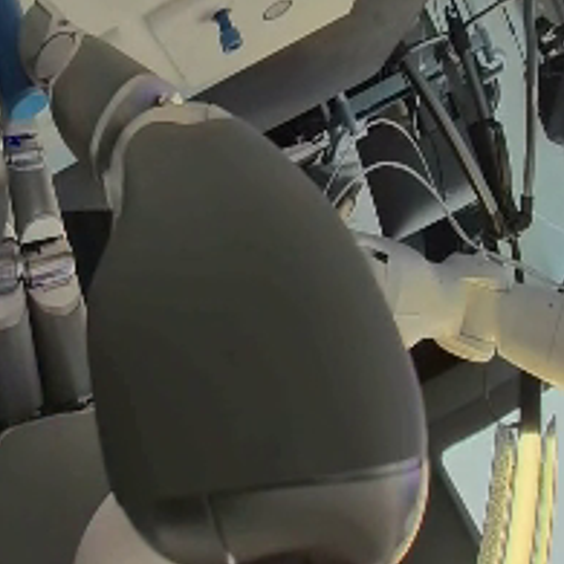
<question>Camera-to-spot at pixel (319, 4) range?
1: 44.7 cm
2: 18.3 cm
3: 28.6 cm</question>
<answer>3</answer>
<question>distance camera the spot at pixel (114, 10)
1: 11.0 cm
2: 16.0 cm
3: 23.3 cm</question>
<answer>2</answer>
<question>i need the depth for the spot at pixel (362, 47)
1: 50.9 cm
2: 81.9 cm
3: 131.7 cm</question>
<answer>1</answer>
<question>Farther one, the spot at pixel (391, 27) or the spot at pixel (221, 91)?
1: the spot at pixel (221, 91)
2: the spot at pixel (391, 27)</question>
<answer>2</answer>
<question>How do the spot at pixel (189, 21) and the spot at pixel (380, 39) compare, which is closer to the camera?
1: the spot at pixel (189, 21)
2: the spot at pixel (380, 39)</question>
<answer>1</answer>
